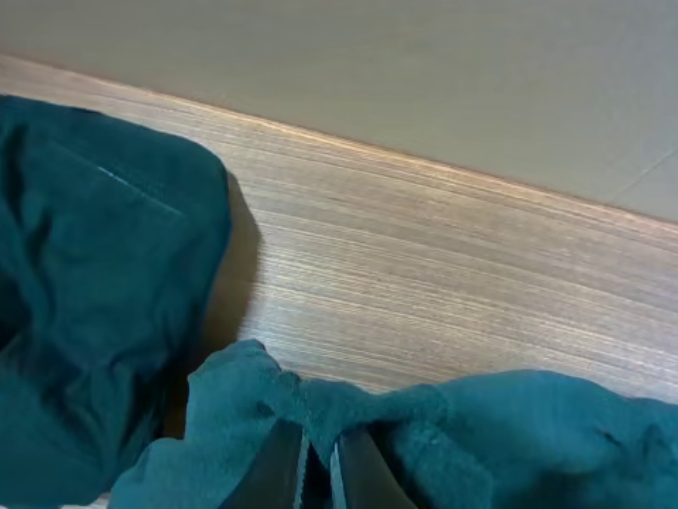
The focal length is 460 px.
[request] Which is nearer to the camera, would you say: the spot at pixel 37,460 or the spot at pixel 326,323?
[reply] spot at pixel 37,460
[request] depth from camera for the spot at pixel 13,187
(Unit: centimeters)
[reply] 31.9
[request] From the camera's point of view, is the spot at pixel 314,328 or the spot at pixel 187,310 farther away?
[reply] spot at pixel 314,328
[request] From the camera, how far is the spot at pixel 329,197? (Unit: centimeters)
[reply] 45.7
